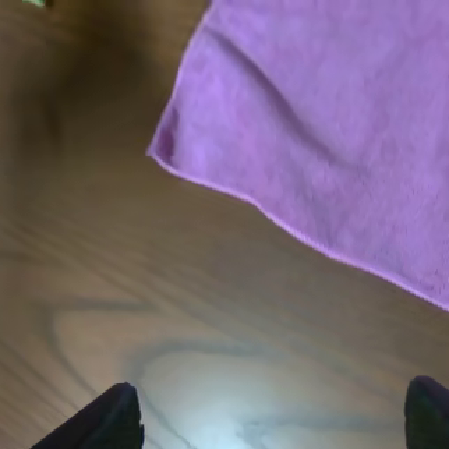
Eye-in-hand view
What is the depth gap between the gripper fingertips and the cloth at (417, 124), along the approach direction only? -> About 8.4 in.
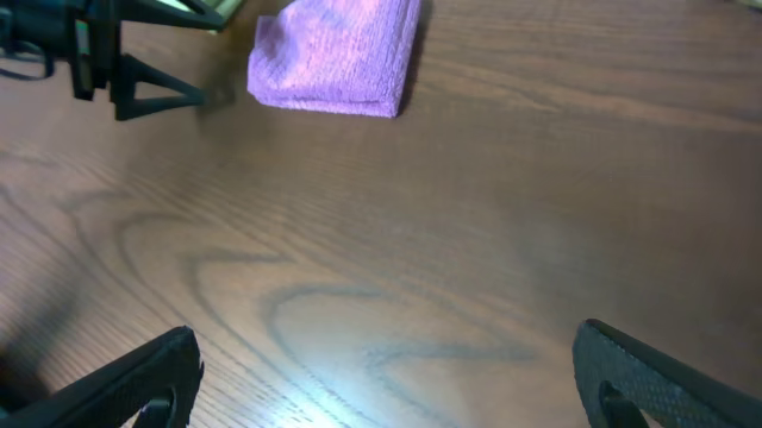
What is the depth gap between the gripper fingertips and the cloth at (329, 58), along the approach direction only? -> About 11.6 in.
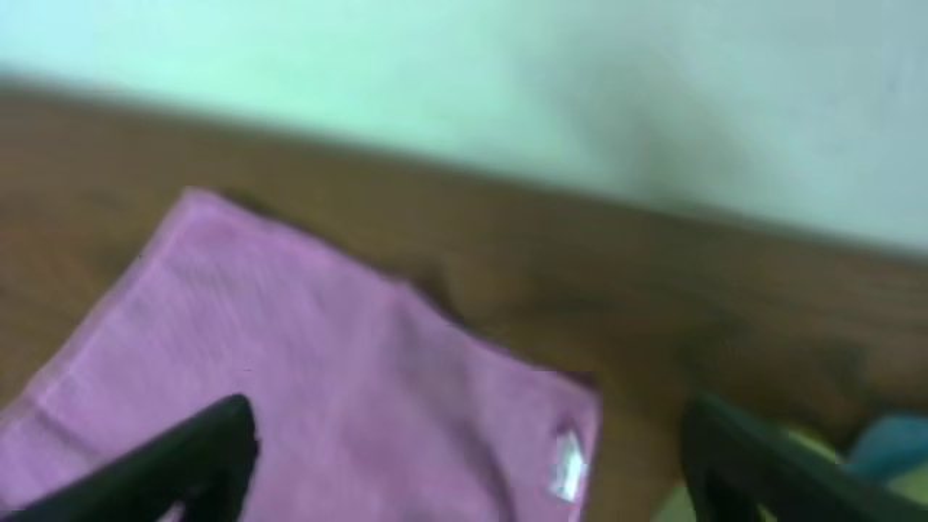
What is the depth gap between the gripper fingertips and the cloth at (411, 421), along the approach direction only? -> About 4.7 in.
